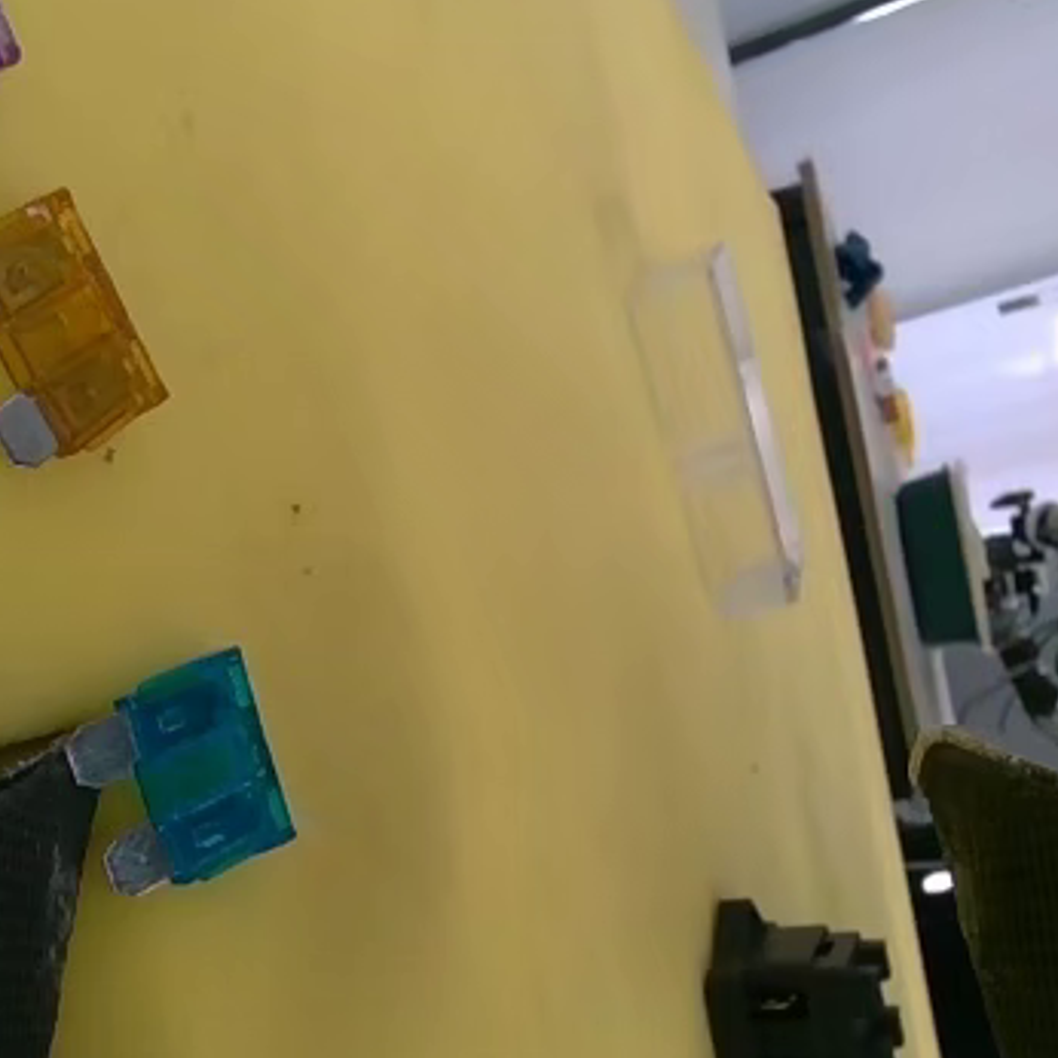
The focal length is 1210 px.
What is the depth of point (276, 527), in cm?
12.6
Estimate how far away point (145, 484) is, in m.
0.107
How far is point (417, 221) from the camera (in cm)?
18.0
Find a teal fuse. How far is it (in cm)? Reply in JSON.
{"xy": [188, 735], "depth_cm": 10.0}
